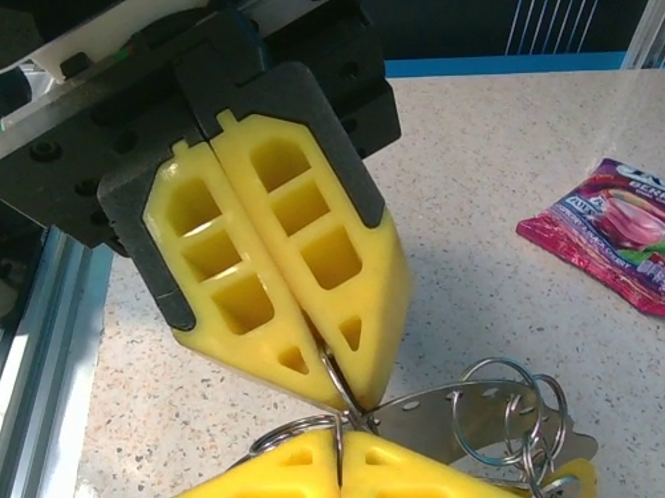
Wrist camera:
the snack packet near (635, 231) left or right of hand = right
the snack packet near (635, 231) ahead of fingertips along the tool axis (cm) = 30.3
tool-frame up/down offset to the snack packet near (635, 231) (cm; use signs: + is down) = 8.0
